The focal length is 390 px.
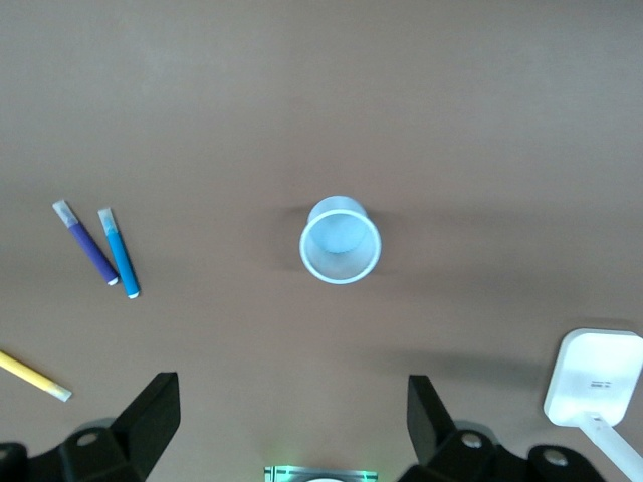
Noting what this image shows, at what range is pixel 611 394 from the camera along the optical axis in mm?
594

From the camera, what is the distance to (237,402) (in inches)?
24.71

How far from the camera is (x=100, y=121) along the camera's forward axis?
1.633ft

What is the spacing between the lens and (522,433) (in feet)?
2.099

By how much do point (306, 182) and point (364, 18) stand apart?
0.681 feet

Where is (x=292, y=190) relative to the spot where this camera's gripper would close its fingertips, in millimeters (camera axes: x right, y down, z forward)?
(-31, -130, 358)

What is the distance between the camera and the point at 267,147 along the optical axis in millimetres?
505

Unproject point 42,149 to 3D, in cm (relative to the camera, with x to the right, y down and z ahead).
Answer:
(-37.3, -12.4, 51.0)

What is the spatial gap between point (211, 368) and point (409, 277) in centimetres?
33.7

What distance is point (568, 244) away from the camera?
21.22 inches

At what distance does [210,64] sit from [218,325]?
1.189ft

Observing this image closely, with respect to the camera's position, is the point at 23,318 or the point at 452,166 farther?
the point at 23,318

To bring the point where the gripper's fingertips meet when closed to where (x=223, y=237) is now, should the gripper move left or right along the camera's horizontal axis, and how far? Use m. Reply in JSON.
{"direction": "left", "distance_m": 0.129}

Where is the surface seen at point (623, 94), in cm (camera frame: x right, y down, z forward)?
(37.2, -18.4, 47.9)

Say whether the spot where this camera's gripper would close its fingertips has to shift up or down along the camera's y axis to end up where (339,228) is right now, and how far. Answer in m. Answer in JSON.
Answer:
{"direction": "up", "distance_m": 0.079}

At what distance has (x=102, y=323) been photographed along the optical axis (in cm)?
58.8

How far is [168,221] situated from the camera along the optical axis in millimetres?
537

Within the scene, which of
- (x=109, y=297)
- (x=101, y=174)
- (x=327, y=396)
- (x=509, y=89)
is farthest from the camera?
(x=327, y=396)

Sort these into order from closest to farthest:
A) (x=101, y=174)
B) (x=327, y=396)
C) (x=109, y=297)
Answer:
(x=101, y=174), (x=109, y=297), (x=327, y=396)

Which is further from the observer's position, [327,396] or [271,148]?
[327,396]

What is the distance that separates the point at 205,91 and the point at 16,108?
0.247 meters

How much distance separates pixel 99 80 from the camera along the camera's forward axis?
0.483 meters

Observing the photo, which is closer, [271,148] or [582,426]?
[271,148]

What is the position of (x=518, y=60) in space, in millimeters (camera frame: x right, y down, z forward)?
(237, -222, 469)

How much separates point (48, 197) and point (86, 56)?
0.196 metres

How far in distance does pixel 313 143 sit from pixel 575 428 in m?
0.624

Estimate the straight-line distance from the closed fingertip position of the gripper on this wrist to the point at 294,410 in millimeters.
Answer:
515
